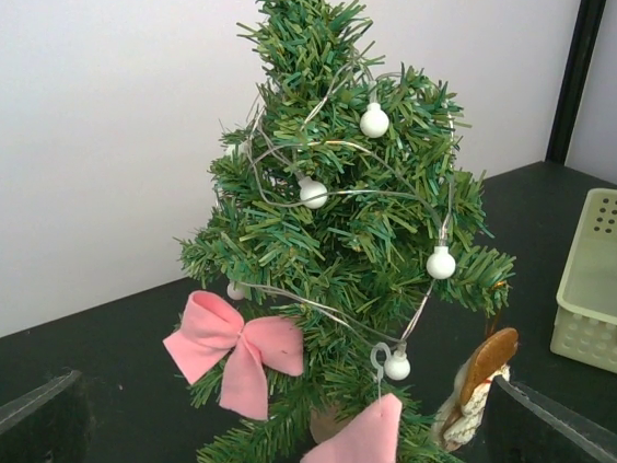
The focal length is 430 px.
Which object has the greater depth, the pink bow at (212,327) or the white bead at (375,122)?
the pink bow
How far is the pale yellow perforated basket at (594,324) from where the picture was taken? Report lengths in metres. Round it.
0.44 metres
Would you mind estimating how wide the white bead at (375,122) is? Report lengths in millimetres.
15 millimetres
